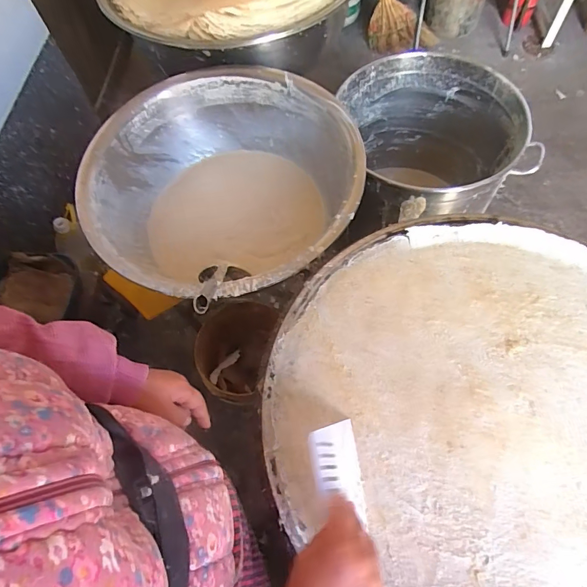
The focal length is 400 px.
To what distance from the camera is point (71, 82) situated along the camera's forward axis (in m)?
1.500

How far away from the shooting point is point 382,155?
153.3cm

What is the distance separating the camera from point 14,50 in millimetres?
1204

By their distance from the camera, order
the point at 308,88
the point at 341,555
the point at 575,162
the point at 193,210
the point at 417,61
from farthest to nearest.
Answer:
the point at 575,162, the point at 417,61, the point at 193,210, the point at 308,88, the point at 341,555

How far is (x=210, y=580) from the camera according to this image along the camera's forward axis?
29.8cm

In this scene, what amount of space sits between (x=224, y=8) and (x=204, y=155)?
312 millimetres

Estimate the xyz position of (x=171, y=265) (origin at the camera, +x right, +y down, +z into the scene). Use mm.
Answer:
(-278, -64, 933)

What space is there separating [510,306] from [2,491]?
0.613 meters

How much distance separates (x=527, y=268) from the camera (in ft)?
2.028

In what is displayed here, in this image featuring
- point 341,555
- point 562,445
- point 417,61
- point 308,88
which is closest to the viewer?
point 341,555

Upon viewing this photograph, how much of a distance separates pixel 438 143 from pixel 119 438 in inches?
55.86

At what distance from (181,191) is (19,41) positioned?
0.753 m

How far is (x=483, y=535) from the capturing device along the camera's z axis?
46.3cm

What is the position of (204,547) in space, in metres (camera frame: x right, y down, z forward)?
(-0.067, 0.192, 0.302)

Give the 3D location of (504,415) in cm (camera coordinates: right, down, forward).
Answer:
(27.3, 15.8, 51.4)

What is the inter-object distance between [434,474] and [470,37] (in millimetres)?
2260

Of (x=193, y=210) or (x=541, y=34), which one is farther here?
(x=541, y=34)

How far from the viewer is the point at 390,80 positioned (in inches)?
49.56

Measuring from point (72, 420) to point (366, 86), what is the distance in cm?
128.4

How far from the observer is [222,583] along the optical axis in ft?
1.015

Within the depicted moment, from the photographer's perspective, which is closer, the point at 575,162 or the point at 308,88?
the point at 308,88

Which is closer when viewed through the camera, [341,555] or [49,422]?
[49,422]

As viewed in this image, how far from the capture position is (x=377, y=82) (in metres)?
1.250
